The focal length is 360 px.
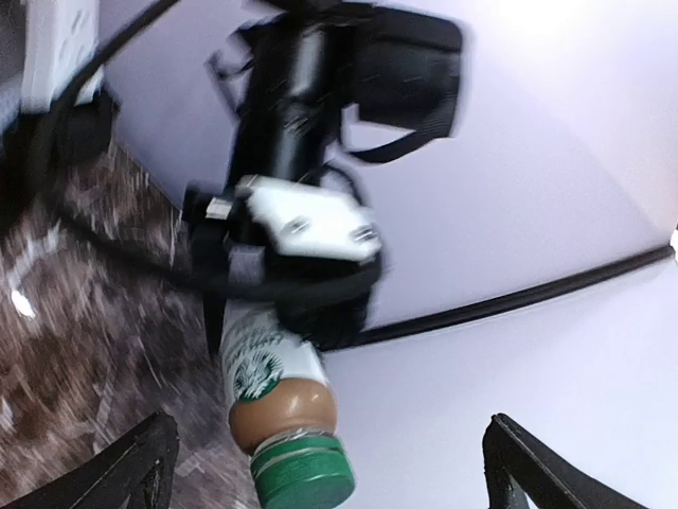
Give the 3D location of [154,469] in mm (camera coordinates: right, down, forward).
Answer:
(-48, 58, 79)

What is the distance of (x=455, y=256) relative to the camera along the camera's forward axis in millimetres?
679

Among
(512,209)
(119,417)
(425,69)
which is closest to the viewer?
(425,69)

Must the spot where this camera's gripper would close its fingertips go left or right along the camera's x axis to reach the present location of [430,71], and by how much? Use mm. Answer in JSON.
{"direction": "right", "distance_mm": 52}

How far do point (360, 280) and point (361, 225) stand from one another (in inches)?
1.34

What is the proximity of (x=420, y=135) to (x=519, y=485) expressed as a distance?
0.175 metres

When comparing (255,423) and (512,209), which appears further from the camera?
(512,209)

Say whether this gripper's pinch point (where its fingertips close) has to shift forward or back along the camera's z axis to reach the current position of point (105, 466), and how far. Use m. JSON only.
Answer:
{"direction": "back", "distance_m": 0.033}

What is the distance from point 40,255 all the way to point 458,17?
54.9 centimetres

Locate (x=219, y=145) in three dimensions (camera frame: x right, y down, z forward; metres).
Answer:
(-0.164, -0.164, 0.510)

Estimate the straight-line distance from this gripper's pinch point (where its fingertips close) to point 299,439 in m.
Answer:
0.042

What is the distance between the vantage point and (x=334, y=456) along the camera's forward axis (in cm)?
12.5

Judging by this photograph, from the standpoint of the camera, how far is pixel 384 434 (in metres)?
0.721

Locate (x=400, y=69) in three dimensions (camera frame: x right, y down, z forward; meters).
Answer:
(0.037, -0.095, 0.167)

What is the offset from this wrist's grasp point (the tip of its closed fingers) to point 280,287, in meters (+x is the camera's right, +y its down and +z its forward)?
(-0.016, -0.041, 0.024)

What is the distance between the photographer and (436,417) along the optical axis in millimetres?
694

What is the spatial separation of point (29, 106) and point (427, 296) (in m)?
0.768

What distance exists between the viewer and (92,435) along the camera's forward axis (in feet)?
0.984

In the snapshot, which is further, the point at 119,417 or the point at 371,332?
the point at 371,332

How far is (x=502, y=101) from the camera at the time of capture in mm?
433

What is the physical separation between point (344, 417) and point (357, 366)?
13.3 cm

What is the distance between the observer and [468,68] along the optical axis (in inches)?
15.90

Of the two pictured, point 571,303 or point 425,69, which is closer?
point 425,69

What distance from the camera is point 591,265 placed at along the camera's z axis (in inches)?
27.00

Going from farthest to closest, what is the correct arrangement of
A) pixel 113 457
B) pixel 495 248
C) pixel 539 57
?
pixel 495 248 → pixel 539 57 → pixel 113 457

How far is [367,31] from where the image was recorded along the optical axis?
168 millimetres

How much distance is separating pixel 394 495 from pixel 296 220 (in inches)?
28.02
